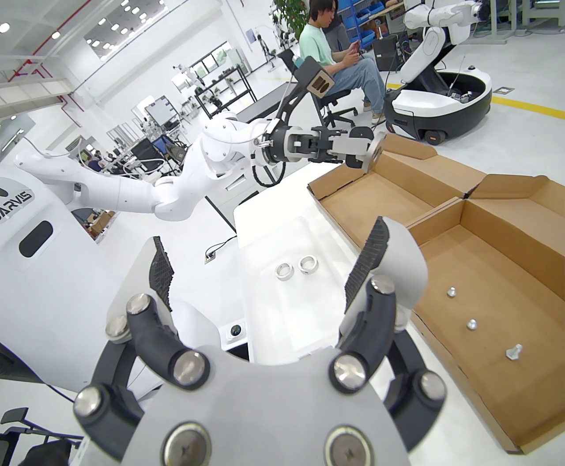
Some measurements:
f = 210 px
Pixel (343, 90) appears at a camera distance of 209 cm.
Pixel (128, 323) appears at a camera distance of 7 cm.
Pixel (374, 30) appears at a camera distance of 381 cm.
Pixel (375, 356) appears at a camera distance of 6 cm.
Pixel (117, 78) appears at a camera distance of 481 cm.
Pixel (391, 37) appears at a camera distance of 267 cm.
